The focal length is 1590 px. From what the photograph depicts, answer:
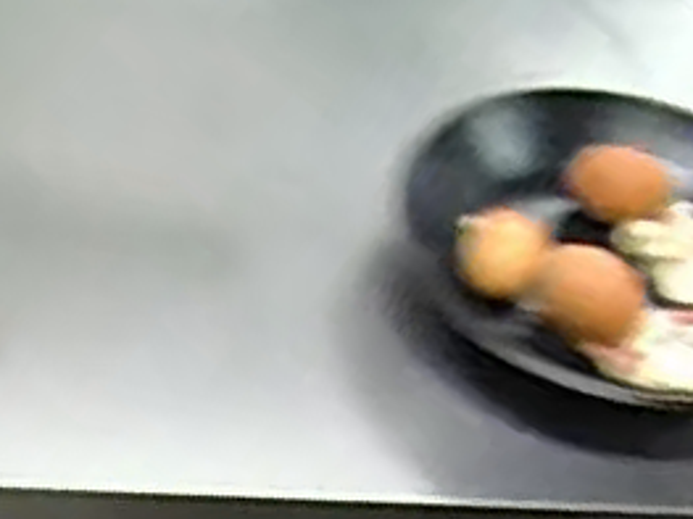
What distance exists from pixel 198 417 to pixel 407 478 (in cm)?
10.8

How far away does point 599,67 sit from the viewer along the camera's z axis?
1.112m

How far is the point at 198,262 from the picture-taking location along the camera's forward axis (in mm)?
868

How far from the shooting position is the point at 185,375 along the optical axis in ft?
2.585

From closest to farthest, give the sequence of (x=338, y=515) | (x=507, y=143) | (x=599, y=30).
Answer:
(x=338, y=515)
(x=507, y=143)
(x=599, y=30)

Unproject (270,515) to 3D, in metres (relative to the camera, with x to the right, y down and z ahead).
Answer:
(-0.036, 0.119, 0.738)

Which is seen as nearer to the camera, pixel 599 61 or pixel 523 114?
pixel 523 114

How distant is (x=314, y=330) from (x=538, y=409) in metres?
0.117

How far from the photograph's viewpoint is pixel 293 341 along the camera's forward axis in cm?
79.4

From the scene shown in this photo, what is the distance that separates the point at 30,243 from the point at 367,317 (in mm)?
200

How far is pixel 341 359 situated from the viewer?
0.786 metres

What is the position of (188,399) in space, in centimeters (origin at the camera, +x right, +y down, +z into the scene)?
(-7.9, 7.0, 78.8)

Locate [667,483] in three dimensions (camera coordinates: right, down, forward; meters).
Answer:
(0.151, 0.105, 0.761)

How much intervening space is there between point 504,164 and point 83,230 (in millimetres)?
232

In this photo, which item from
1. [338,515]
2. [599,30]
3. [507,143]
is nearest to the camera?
[338,515]

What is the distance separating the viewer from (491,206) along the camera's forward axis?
0.860m

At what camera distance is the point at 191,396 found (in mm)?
788

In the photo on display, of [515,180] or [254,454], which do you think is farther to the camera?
[515,180]

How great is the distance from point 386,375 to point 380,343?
0.053 ft

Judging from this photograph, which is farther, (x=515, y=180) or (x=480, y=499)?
(x=515, y=180)

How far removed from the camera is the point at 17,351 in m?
0.793

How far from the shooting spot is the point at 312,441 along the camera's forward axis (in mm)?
777
